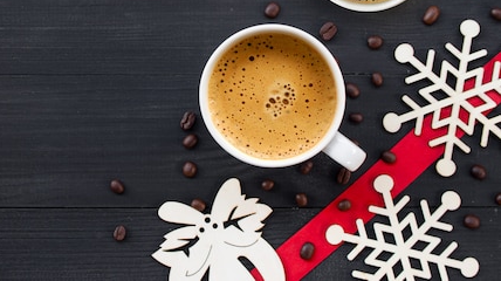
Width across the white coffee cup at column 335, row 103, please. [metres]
0.079 metres
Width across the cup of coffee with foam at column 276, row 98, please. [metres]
0.083 metres
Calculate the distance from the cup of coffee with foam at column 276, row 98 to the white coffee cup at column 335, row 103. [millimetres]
34 millimetres
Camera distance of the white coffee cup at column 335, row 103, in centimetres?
77.9 centimetres
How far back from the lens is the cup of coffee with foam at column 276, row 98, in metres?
0.788 metres
